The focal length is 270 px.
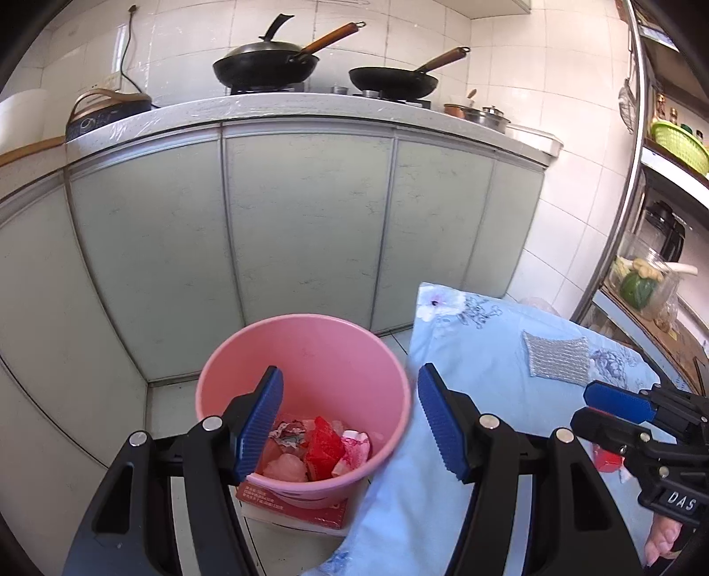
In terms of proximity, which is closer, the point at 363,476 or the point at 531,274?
the point at 363,476

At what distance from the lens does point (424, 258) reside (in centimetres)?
84.8

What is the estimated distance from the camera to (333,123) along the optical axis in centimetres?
50.1

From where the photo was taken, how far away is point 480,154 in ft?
2.263

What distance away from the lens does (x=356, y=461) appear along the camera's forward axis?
32.9 centimetres

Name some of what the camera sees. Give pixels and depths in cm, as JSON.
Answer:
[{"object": "pink bin", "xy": [310, 355], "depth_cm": 38.3}, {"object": "light blue floral cloth", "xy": [488, 355], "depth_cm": 33.1}]

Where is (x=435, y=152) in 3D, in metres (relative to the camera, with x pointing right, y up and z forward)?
(0.225, 0.399, 0.636)

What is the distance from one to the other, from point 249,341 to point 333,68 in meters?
1.130

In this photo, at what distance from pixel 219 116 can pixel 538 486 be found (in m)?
0.612

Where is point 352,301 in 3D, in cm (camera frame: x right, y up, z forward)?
(-0.1, -0.2, 82.4)

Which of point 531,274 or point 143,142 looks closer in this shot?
point 143,142

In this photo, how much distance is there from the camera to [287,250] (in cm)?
64.2

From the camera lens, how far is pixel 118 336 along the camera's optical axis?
1.757 feet

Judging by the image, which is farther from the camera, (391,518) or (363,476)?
(363,476)

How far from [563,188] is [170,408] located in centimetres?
162.6

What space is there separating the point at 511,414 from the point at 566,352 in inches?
6.57

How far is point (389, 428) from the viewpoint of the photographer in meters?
0.284

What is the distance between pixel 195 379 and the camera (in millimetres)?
742
